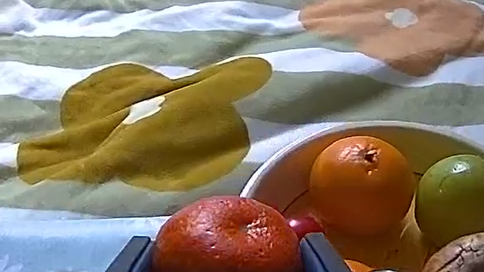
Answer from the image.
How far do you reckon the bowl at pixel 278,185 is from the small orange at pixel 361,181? 0.051 m
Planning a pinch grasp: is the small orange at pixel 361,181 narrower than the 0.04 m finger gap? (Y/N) N
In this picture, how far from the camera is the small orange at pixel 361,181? 0.331 m
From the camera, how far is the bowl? 0.358 m
